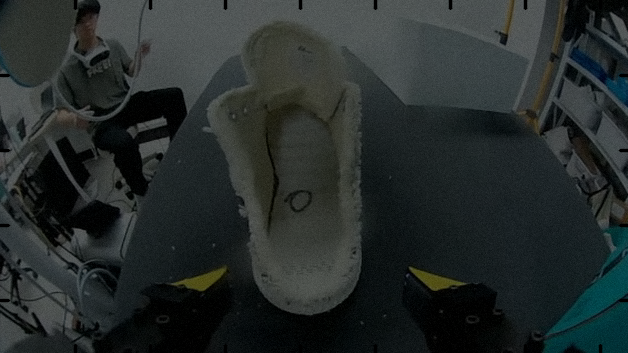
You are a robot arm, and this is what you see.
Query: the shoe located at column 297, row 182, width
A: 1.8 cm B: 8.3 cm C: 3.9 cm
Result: B
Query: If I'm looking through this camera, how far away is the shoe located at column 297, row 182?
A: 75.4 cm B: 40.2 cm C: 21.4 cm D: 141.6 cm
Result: C
